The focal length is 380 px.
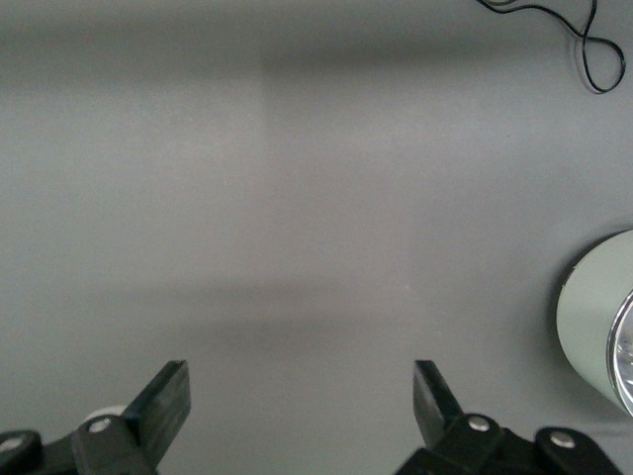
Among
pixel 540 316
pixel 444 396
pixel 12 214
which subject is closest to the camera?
pixel 444 396

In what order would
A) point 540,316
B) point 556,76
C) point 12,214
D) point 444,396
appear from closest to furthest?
point 444,396, point 556,76, point 540,316, point 12,214

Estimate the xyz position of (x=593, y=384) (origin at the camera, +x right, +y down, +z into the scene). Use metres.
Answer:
(0.356, 0.188, 0.491)

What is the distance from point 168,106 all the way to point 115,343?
385 millimetres

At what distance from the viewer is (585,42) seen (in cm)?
49.3

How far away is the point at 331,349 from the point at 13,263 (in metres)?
0.529

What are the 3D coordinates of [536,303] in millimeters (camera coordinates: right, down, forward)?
(315, 93, 551)

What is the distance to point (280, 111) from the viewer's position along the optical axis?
53.9 cm

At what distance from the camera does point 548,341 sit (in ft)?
1.831

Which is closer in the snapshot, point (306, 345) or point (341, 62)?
point (341, 62)

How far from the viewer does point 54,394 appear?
64.0 centimetres

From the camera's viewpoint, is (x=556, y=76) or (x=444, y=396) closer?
(x=444, y=396)

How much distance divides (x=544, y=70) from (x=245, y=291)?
1.696ft

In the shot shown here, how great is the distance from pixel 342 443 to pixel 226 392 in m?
0.204

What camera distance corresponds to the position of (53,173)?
0.582 m

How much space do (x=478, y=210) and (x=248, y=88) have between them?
1.200 feet

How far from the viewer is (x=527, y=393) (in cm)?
57.3

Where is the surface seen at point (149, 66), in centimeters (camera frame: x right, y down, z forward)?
(-24.3, -24.7, 54.4)

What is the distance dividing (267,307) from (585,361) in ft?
1.422

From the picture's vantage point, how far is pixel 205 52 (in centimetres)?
53.5

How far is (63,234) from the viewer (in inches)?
23.45

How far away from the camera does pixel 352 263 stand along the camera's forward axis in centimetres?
56.4

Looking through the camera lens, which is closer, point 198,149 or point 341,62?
point 341,62
